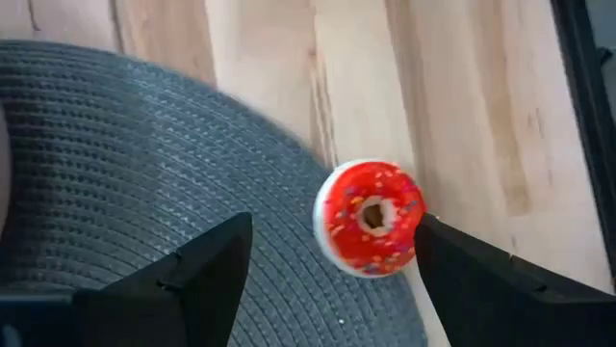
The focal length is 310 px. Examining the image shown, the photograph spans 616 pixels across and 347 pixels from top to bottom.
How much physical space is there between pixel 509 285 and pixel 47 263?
15.5 cm

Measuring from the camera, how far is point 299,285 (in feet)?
0.42

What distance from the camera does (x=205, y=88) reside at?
0.14 meters

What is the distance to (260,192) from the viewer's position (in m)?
0.13

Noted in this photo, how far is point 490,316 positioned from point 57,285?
0.487 feet

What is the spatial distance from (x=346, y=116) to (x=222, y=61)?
0.06 m

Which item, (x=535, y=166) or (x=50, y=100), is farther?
(x=535, y=166)

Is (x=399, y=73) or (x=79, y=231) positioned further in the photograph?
(x=399, y=73)

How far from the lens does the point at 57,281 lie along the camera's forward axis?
0.396 feet

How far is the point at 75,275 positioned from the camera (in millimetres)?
121

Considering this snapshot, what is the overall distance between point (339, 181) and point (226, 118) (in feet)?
0.19

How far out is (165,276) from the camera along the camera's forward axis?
63mm

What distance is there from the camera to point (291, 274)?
12.9 centimetres

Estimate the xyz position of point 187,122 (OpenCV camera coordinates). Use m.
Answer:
(-0.052, -0.023, 0.132)

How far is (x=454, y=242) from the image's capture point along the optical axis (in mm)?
81

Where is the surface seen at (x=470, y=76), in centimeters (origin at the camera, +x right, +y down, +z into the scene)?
(7.7, -4.8, 15.0)

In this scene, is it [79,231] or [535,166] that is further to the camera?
[535,166]

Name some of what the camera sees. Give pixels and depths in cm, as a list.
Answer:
- red sprinkled donut (371, 217): 11.2 cm
